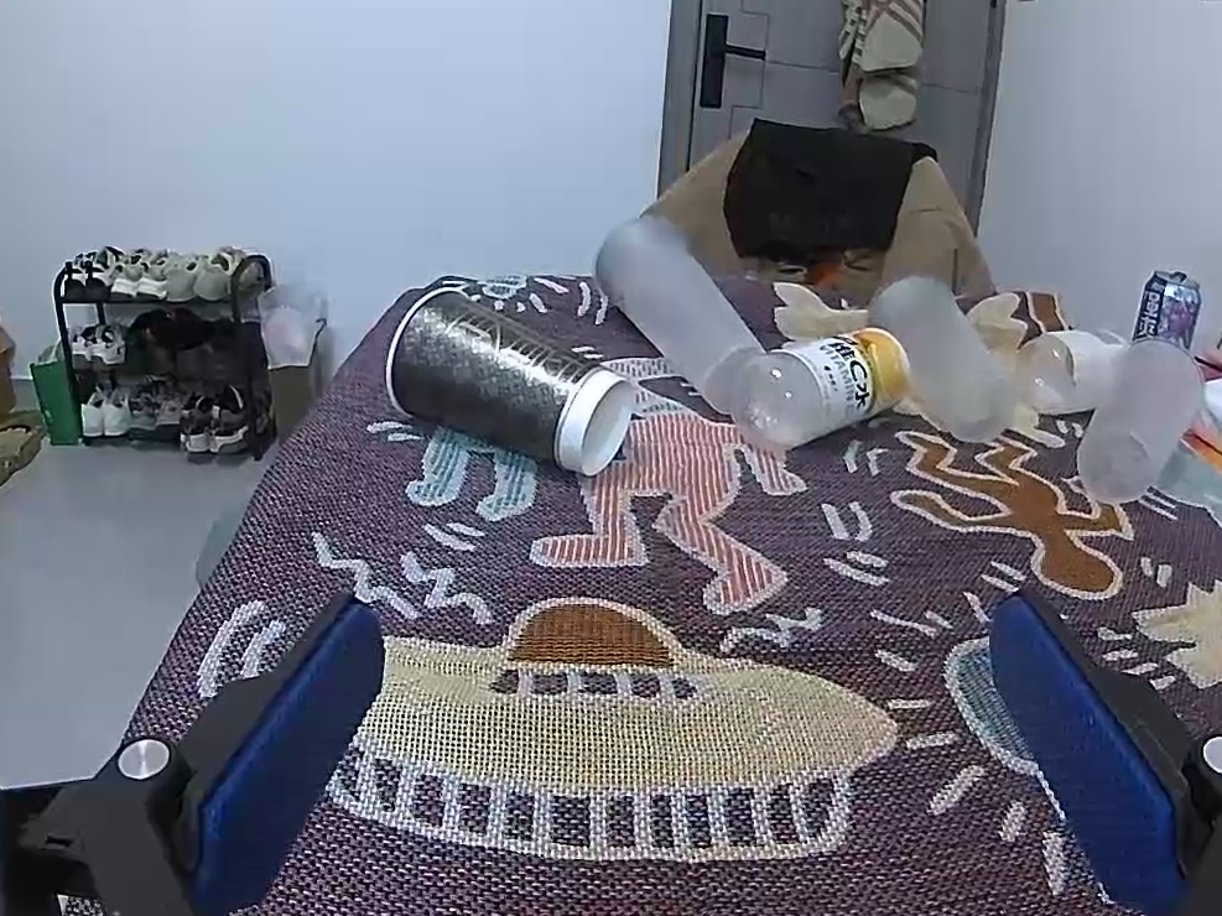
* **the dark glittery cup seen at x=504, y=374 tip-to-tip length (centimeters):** 15.4
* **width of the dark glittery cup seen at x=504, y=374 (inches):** 2.9
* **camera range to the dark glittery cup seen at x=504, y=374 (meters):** 0.429
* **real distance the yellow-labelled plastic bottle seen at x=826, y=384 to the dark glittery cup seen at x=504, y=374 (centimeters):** 19.7
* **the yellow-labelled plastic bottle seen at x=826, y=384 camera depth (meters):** 0.474
